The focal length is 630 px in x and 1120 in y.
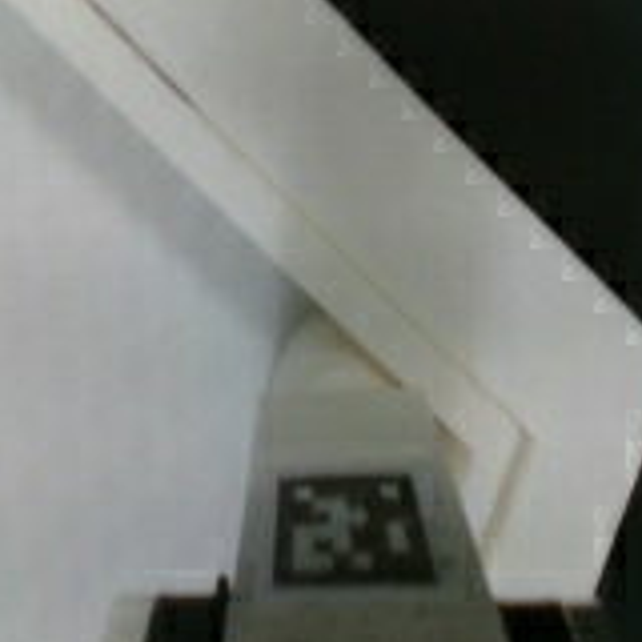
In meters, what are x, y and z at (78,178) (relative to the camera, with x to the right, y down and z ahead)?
(-0.052, -0.017, 0.135)

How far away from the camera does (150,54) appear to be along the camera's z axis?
0.11 m

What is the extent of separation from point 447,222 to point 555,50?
0.142 feet

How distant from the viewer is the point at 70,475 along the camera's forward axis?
14.4cm

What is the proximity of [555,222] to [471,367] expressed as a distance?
0.04m

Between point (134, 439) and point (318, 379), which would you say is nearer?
point (318, 379)

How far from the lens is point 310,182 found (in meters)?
0.11

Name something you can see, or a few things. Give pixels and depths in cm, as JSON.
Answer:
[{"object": "leg", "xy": [327, 363], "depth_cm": 12.4}]

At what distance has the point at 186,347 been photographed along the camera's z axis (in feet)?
0.46

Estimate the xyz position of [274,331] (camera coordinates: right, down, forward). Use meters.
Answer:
(-0.010, 0.001, 0.140)

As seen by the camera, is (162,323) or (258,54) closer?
(258,54)

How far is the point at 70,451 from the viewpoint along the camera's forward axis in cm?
14.4

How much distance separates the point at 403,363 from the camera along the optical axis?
0.382ft

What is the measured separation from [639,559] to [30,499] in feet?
0.47

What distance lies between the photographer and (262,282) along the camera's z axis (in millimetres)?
138

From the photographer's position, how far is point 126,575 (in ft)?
0.48
